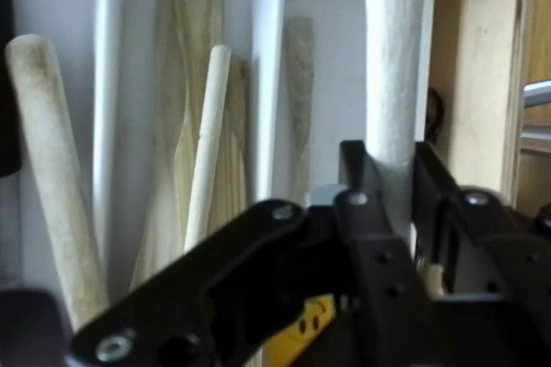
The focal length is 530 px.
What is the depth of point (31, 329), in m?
0.289
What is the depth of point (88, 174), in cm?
29.0
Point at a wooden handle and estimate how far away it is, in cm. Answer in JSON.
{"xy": [32, 60], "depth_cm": 27.3}
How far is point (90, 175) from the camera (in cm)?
29.0
